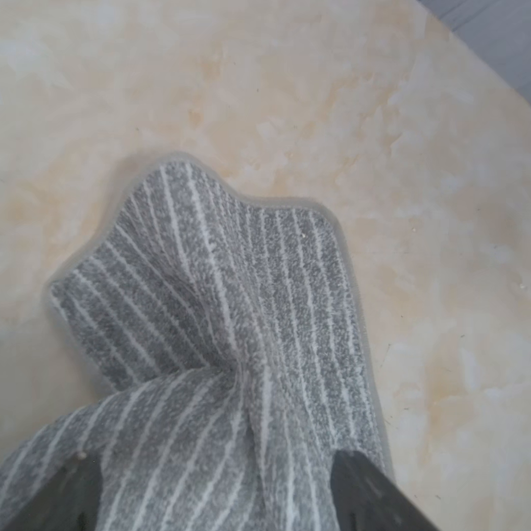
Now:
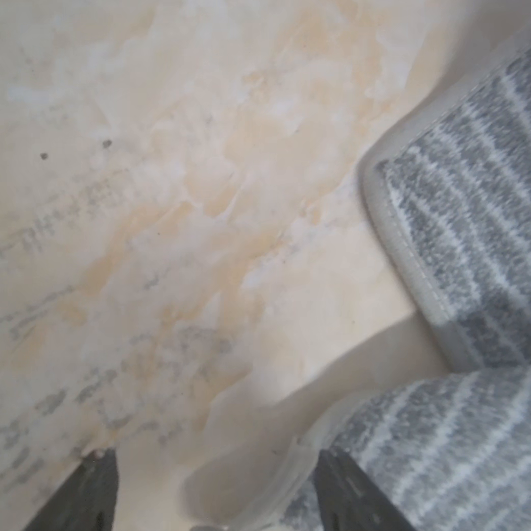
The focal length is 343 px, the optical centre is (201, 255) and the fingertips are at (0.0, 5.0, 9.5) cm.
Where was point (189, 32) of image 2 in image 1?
out of view
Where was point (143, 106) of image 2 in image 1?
out of view
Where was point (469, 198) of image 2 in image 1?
[111, 295]
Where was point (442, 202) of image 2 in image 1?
[85, 300]
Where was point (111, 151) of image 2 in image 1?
out of view
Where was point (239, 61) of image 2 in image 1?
out of view
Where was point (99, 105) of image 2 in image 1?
out of view
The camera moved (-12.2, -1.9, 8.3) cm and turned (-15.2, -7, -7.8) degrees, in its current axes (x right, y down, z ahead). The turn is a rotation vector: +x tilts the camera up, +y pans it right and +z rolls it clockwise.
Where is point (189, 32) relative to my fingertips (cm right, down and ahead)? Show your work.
Match in image 1: out of view, so can't triangulate
Depth by eye ~ 12.7 cm
Right of the camera ~ -0.4 cm
Down from the camera ~ -7.7 cm
From the fingertips = (right, down, depth) - fingertips = (-0.4, -7.7, 12.7) - (0.0, 5.0, 9.5) = (-0.4, -12.7, 3.2) cm
Between the fingers? no
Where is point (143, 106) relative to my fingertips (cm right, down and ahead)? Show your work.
Match in image 1: out of view, so can't triangulate
Depth by eye ~ 12.4 cm
Right of the camera ~ -2.1 cm
Down from the camera ~ -5.0 cm
From the fingertips = (right, down, depth) - fingertips = (-2.1, -5.0, 12.4) - (0.0, 5.0, 9.5) = (-2.1, -10.0, 2.9) cm
Between the fingers? no
